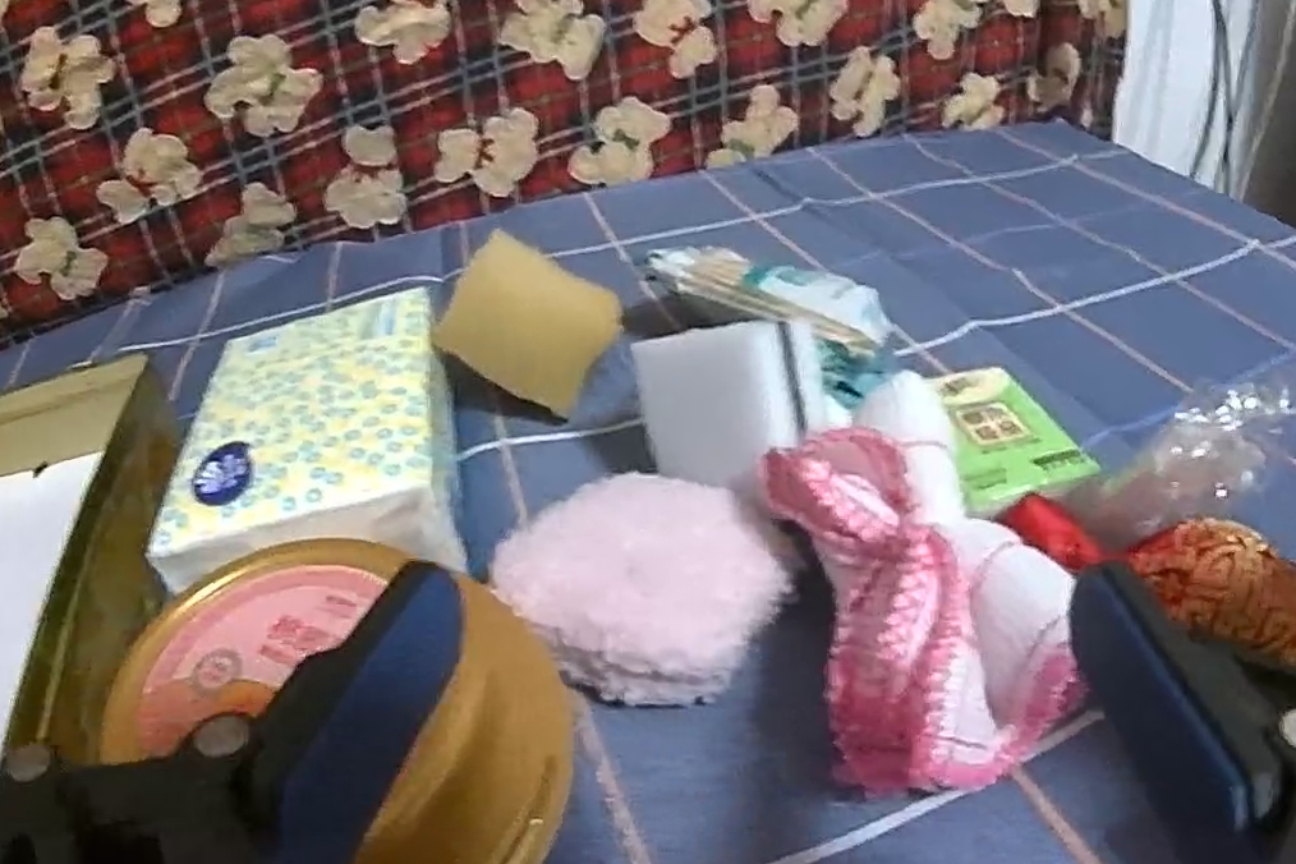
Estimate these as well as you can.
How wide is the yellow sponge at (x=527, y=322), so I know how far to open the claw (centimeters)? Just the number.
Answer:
5.9
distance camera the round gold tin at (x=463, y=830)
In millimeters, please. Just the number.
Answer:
114
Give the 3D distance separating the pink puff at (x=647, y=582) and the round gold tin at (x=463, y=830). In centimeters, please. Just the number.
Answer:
8.0
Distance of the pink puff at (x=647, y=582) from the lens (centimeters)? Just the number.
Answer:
18.3
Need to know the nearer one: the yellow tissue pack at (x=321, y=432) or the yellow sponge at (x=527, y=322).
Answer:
yellow tissue pack
